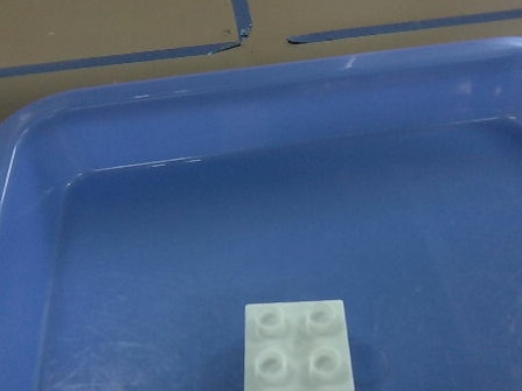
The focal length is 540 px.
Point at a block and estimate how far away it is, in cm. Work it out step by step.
Location: (296, 340)
Edge pixels: (245, 349), (348, 345)
Size in the image = √((348 − 245)² + (349 − 345)²) = 103 px
Physical size ≈ 3.2 cm
Depth = focal length × physical size ÷ size in the image = 540 × 3.2 ÷ 103 = 16.8 cm
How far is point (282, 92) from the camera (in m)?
0.243
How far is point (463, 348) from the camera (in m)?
0.188
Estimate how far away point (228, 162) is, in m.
0.255
